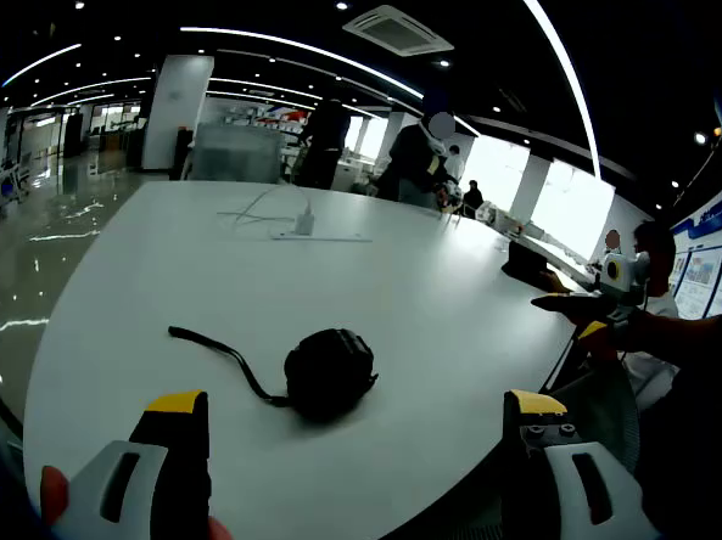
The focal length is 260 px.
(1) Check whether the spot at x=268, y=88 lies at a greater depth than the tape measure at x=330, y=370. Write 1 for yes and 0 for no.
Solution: 1
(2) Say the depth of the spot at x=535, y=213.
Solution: 15.2 feet
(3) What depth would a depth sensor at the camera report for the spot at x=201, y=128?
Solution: 2.8 feet
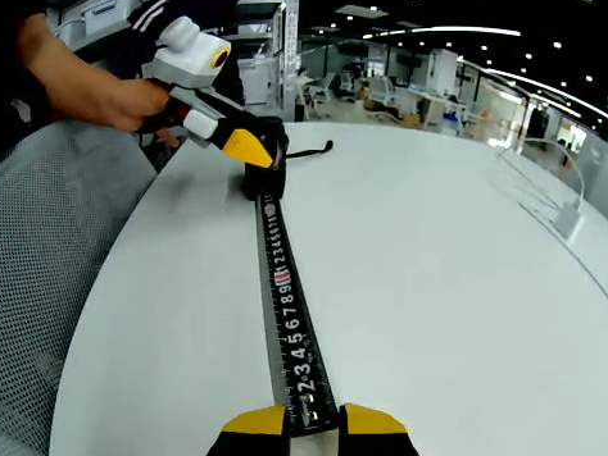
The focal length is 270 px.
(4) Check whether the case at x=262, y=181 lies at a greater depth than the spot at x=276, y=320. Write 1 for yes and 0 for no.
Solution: 1
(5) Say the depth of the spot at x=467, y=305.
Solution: 0.6 feet
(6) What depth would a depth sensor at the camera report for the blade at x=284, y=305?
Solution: 0.5 feet
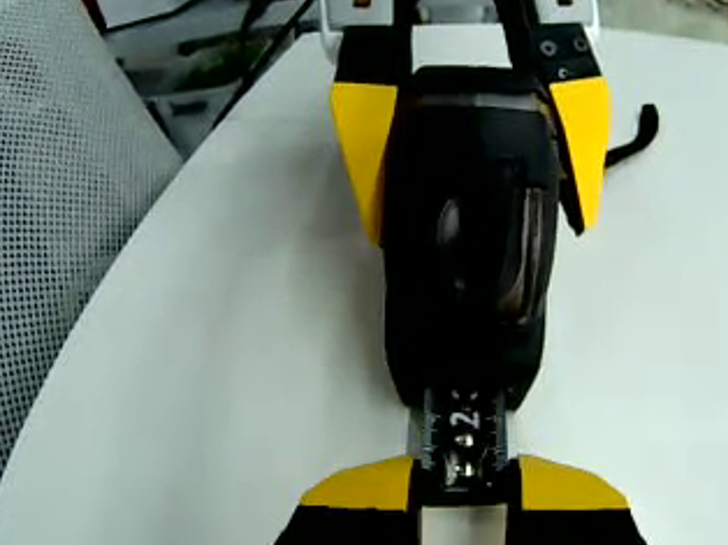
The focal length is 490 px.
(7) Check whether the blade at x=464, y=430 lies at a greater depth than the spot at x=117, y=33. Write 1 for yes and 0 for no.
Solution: 0
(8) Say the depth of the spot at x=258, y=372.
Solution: 0.6 feet
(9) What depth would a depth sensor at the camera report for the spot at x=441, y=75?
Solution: 0.4 feet
